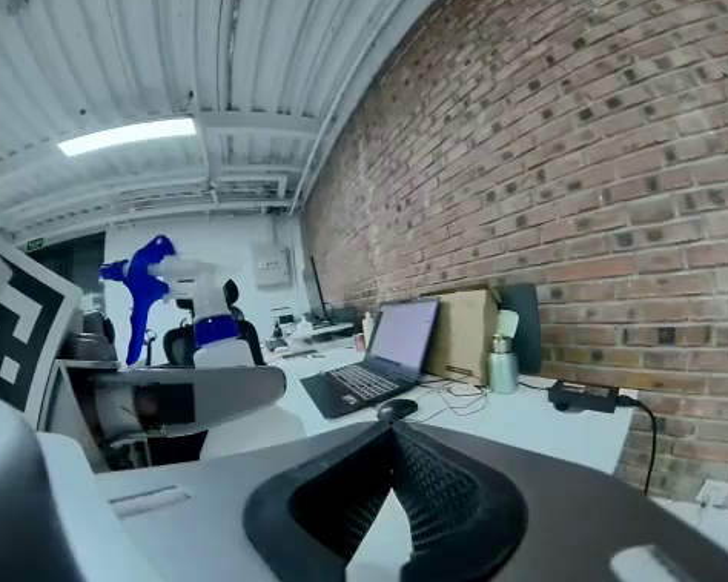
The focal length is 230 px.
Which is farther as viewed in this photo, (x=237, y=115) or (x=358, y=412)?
(x=237, y=115)

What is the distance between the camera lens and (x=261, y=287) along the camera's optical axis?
9.496 feet

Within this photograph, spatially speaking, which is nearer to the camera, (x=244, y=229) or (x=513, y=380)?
(x=513, y=380)

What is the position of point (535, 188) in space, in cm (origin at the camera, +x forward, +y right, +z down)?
(53.0, 47.9, -30.3)

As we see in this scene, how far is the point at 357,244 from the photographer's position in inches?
63.10

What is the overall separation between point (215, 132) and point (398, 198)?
170.4 cm

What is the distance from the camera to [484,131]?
64.4 cm

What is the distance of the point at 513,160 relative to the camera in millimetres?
575

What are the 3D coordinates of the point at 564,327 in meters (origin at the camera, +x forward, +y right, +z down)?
(0.489, 0.539, 0.097)

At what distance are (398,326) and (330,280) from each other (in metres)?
1.507

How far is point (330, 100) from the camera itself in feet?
5.505

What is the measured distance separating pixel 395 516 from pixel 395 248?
110.6 cm

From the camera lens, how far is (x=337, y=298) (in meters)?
2.080

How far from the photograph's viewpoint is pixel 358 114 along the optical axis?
1.419 m

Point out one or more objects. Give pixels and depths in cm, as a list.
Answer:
- spray bottle (215, 327): 14.8 cm

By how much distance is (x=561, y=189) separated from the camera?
1.523ft

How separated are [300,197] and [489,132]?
2566mm

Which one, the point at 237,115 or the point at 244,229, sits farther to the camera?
the point at 244,229
